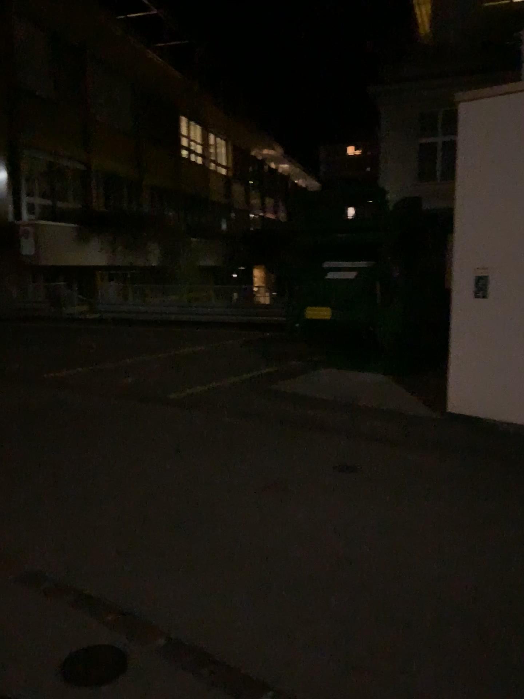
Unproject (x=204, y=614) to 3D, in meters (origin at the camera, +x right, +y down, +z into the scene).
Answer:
(-0.26, 1.28, 2.73)

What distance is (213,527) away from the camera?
3684mm

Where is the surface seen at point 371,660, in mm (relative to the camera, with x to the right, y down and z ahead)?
(461, 1333, 2436)

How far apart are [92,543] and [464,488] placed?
2.74 m

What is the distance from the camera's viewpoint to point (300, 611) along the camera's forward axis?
2771mm

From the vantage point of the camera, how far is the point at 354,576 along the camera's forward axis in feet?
10.2

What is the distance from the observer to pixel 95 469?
4.68m

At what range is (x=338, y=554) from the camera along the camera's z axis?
3355 mm

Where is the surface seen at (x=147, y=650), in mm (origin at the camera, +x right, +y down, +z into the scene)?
(-479, 1301, 2461)

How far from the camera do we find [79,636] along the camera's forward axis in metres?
2.54

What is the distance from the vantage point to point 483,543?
3535 millimetres

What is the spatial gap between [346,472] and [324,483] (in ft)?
1.09

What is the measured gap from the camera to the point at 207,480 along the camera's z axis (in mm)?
4500

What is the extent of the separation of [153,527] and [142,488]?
0.67m

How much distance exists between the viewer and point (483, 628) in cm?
269
